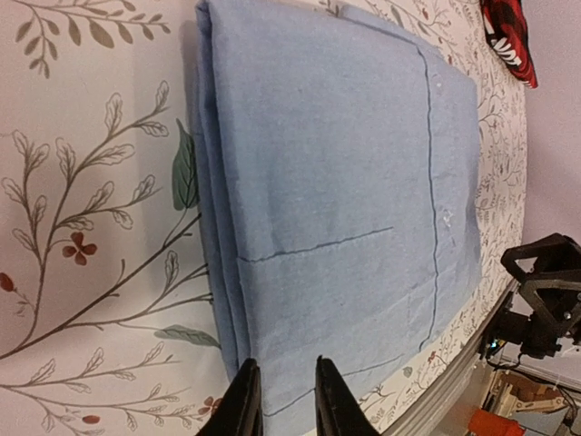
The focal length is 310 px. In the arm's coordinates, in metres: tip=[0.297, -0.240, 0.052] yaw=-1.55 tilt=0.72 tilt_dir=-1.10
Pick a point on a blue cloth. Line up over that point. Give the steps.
Blue cloth: pixel (338, 141)
Spot straight below the gripper: (242, 334)
Error right in the image: about 0.048 m
Error up in the image: about 0.076 m
Image right, in the arm's axes = (cos(yaw), sin(yaw)) = (cos(-1.55), sin(-1.55)) = (0.021, -1.000)
Image up, in the arm's axes = (-sin(yaw), cos(yaw)) = (1.000, 0.021)
Move = error right * image right + error up * image up = 0.048 * (0.021, -1.000) + 0.076 * (1.000, 0.021) = (0.077, -0.046) m
Target = tip + move = (0.297, -0.240) + (0.077, -0.046) = (0.374, -0.286) m
Length of the move = sqrt(0.077^2 + (-0.046)^2) = 0.090 m
Lined up already (within 0.02 m)? 0.090 >= 0.02, so no
